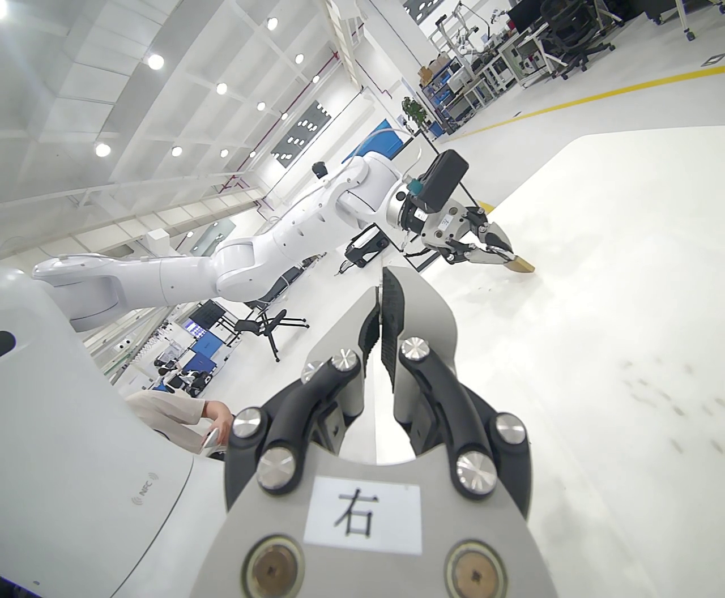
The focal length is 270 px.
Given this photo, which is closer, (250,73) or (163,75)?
(163,75)

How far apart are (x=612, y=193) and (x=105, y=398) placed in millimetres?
729

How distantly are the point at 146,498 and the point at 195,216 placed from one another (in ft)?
21.722

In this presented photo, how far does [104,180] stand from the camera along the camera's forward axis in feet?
12.089

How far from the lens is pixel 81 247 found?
381.0cm

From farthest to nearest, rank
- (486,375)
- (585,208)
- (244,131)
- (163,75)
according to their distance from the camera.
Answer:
(244,131)
(163,75)
(585,208)
(486,375)

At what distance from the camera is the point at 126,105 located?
3.051m

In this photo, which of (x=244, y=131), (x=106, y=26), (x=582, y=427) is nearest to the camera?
(x=582, y=427)

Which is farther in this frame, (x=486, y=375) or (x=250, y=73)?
(x=250, y=73)

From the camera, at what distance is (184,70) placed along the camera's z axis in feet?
11.132

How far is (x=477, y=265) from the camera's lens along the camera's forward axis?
1.579 ft

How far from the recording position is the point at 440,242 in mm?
385

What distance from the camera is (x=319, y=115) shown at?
6.030m

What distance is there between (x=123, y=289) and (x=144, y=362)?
581.8 cm

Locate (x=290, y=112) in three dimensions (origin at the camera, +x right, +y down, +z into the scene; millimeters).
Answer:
(-1678, -3929, 5921)

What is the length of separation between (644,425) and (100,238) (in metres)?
6.065

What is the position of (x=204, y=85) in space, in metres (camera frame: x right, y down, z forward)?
(-2.441, -3.046, 3.835)

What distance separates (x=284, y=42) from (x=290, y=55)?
464 mm

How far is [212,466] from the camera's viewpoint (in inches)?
14.93

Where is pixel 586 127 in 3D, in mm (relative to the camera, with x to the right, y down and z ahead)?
(1783, -1288, 2067)

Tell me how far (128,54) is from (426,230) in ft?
13.728

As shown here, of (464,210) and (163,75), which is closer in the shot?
(464,210)

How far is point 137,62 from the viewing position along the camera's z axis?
8.908ft
